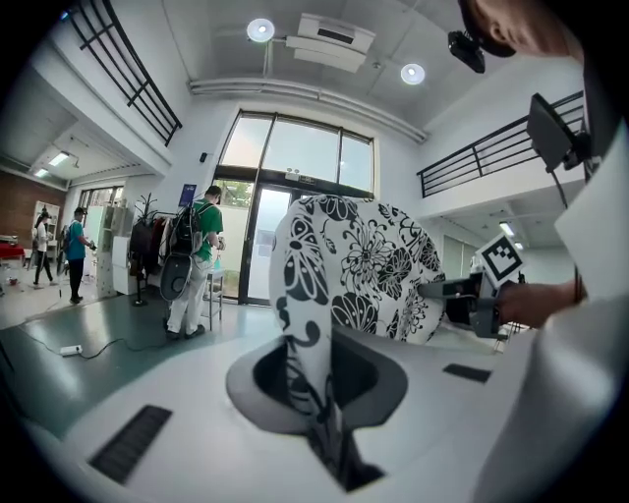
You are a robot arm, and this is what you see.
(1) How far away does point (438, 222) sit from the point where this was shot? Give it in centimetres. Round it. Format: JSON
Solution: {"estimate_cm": 303}
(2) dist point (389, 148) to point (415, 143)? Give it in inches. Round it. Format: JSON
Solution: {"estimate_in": 42}
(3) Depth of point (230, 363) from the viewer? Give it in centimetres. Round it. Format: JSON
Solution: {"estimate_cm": 100}
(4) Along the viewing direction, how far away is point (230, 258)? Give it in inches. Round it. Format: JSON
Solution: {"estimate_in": 91}
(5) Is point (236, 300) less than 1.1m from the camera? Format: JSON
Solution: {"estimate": false}
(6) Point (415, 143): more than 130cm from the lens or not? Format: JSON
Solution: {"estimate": true}
